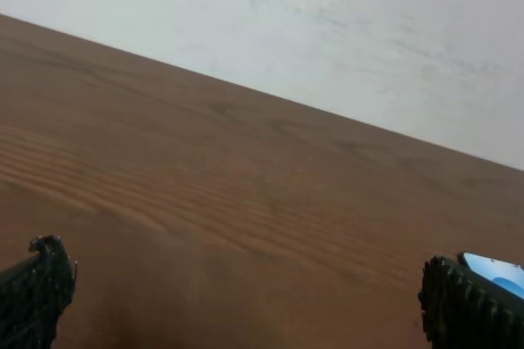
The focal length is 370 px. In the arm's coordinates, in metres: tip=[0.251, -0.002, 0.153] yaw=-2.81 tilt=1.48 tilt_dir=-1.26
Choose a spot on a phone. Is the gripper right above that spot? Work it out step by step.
Phone: pixel (502, 273)
Where the gripper would land: below the picture
Gap right in the picture ≈ 0.321 m
Gap up in the picture ≈ 0.192 m
Picture right, in the arm's axes = (cos(yaw), sin(yaw)) = (cos(-2.81), sin(-2.81)) = (-0.946, -0.326)
Picture up, in the arm's axes = (-sin(yaw), cos(yaw)) = (0.326, -0.946)
Move = gap right × picture right + gap up × picture up = 0.321 × (-0.946, -0.326) + 0.192 × (0.326, -0.946) = (-0.241, -0.286) m
Goal = tip + move = (0.251, -0.002) + (-0.241, -0.286) = (0.010, -0.288) m
Length of the move = √((-0.241)² + (-0.286)²) = 0.374 m
Lined up (within 0.02 m)? 0.374 ≥ 0.02, so no
